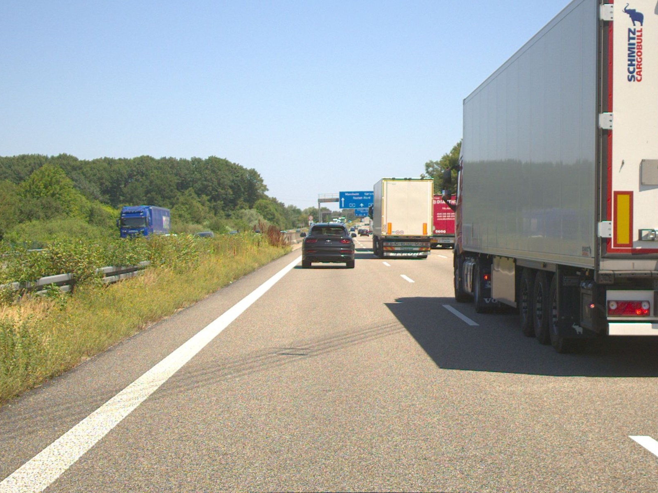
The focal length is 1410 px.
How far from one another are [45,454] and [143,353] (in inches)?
301

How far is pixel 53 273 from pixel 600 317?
8.03m

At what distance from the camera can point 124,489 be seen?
8308mm

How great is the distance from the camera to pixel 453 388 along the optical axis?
1355 cm

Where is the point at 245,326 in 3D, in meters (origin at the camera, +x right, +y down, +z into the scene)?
(-1.30, 1.23, 21.80)

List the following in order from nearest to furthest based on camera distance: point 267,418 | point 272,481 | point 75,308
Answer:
point 272,481
point 267,418
point 75,308

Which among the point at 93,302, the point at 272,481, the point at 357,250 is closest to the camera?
the point at 272,481

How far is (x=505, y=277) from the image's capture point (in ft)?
77.2

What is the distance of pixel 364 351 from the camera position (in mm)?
17649

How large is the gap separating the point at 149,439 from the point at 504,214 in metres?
13.0

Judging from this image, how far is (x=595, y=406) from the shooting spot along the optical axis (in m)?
12.1

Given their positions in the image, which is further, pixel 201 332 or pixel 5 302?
pixel 201 332

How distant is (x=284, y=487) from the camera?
840 cm

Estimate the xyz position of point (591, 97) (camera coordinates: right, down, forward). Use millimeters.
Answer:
(2802, -1579, 15011)

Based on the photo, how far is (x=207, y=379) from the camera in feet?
47.0

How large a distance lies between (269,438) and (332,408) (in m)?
1.79

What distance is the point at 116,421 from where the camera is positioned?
11.2m

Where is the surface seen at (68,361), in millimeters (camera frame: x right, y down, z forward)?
(-2658, 1165, 14425)

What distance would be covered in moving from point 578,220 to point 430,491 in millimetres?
7926

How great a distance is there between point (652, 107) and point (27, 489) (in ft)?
23.4

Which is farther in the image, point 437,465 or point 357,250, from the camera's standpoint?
point 357,250

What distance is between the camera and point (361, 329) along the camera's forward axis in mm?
21083

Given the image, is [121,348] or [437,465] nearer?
[437,465]
